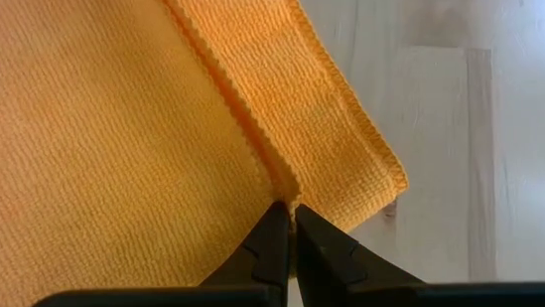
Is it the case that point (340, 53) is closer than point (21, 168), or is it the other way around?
point (21, 168)

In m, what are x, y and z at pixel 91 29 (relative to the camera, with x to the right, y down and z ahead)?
(-0.069, -0.048, 0.123)

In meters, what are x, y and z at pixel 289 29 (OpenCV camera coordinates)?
(0.007, -0.049, 0.130)

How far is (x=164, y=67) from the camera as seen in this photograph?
0.125 metres

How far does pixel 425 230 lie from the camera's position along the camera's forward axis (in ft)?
0.440

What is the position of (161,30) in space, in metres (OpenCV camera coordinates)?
(-0.044, -0.048, 0.127)

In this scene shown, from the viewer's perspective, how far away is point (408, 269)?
132 millimetres

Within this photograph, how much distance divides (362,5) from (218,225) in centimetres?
10.9

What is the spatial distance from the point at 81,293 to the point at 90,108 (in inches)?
4.03

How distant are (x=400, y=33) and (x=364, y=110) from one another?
1.71 inches

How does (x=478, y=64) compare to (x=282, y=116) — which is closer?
(x=282, y=116)

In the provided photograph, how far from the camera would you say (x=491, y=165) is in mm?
140

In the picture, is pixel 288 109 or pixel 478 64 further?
pixel 478 64

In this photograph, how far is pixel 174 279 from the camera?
113 millimetres

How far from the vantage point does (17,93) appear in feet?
0.383

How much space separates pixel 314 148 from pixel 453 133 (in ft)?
0.213

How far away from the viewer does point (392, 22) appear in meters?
0.141

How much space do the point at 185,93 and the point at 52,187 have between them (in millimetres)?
58

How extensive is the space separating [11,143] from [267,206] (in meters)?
0.095

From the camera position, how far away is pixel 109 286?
0.110 metres

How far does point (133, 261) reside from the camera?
112mm
